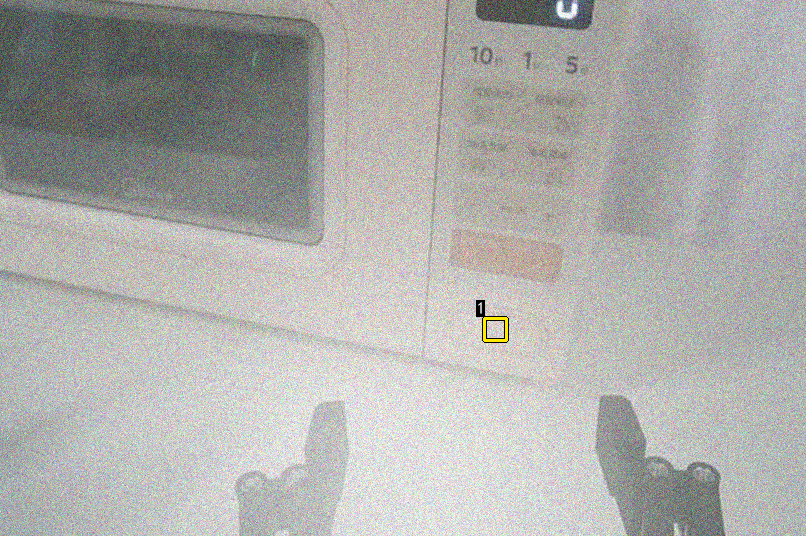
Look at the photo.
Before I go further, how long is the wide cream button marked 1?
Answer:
5.7 cm.
